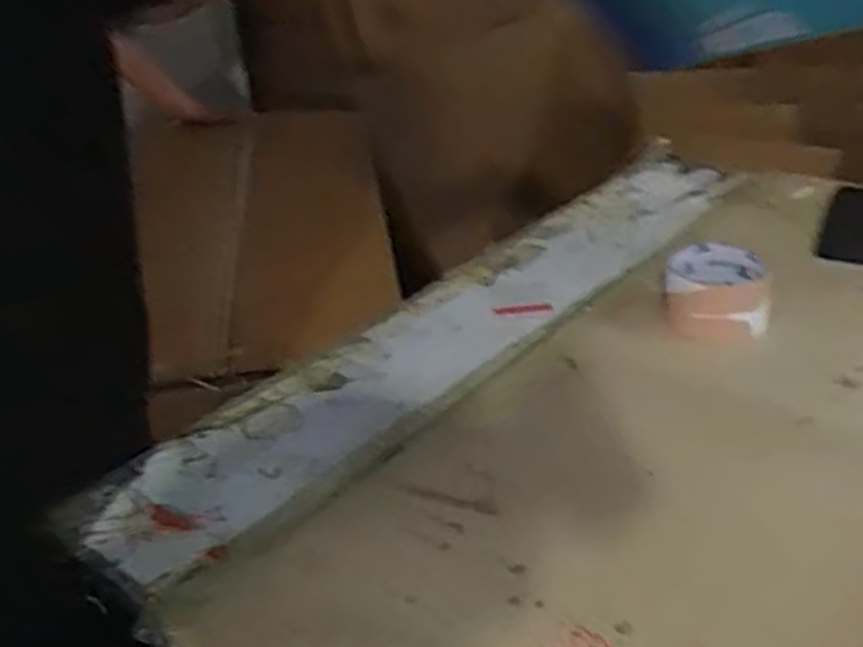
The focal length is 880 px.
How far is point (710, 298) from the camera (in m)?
0.70
